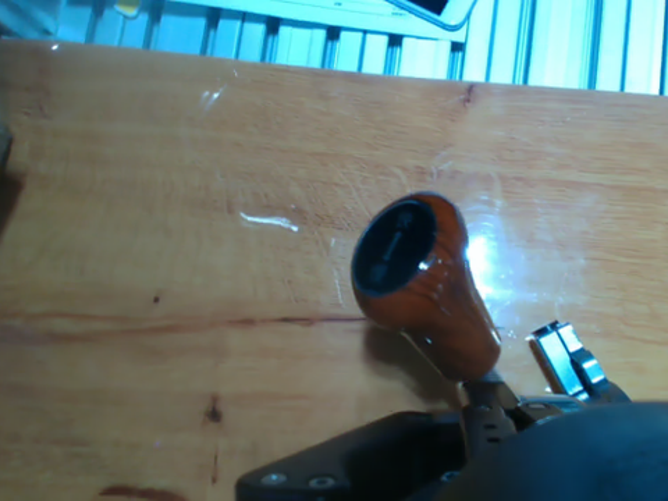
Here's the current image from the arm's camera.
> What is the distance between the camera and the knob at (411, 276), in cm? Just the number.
21.0
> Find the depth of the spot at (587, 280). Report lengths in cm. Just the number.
39.9
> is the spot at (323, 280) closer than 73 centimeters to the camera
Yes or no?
Yes.
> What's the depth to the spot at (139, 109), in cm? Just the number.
46.6
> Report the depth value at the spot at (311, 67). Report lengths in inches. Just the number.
17.8
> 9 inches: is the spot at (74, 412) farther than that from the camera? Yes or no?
Yes.
